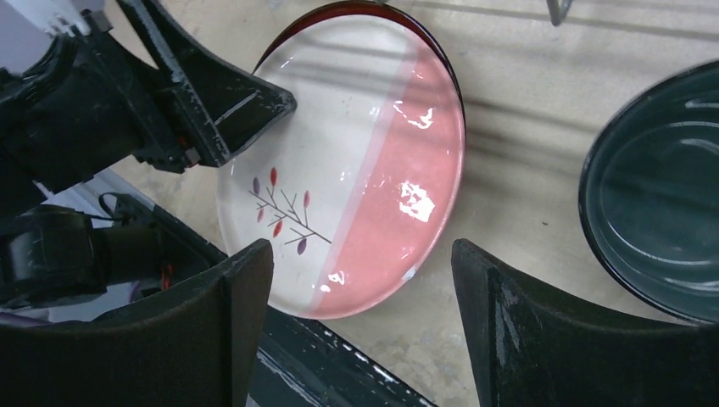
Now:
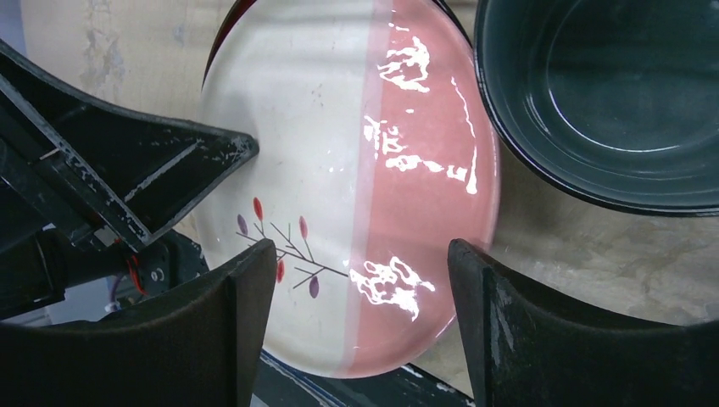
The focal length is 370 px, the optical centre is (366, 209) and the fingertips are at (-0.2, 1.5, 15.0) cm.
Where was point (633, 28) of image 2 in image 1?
[673, 168]
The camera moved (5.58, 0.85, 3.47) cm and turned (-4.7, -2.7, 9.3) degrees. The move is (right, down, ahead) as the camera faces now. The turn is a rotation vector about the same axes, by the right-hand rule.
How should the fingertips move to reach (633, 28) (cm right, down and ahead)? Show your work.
Match in image 1: (673, 168)
Lens distortion: small
Without the rotation = (673, 168) rotated by (4.7, 2.7, -9.3) degrees = (696, 81)
Parallax in x = 696 - 633 = 63 px
Pixels from centre = 696 - 366 = 330 px
Depth = (focal length * move right - pixels from centre * move ahead) / parallax = (370 * 5.58 - 330 * 3.47) / 63 = (2064.6 - 1145.1) / 63 = 919.5 / 63 = 14.6 cm
Right of the camera: about 10.7 cm
Down from the camera: about -7.3 cm
From the fingertips = (right, down, depth) - fingertips = (10.7, -7.3, 14.6) - (-0.2, 1.5, 15.0) = (10.9, -8.8, -0.4) cm
If I closed now, would that point be between the fingertips? no
